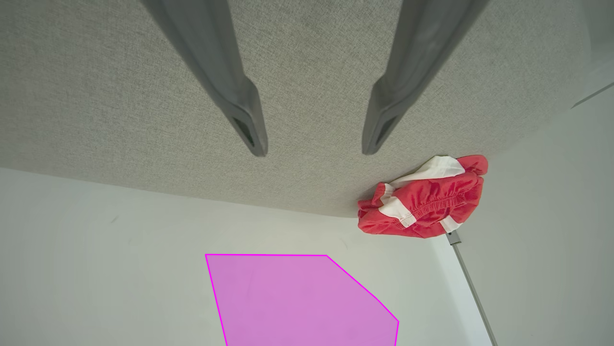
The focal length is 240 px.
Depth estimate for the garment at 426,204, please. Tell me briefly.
Looks like 387 millimetres.
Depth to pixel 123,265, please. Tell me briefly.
Roughly 411 millimetres from the viewpoint.
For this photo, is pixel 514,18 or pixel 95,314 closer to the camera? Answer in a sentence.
It's pixel 514,18.
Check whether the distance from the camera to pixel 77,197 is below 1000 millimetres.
Yes.
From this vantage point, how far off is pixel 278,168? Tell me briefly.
Looks like 315 millimetres.
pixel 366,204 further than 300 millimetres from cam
Yes.
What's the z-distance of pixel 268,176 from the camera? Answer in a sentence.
The camera is 329 millimetres from pixel 268,176.
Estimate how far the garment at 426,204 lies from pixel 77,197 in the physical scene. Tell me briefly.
Estimated: 625 millimetres.
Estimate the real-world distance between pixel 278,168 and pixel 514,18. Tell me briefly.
Just about 294 millimetres.
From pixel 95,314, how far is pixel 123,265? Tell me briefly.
Just about 79 millimetres.
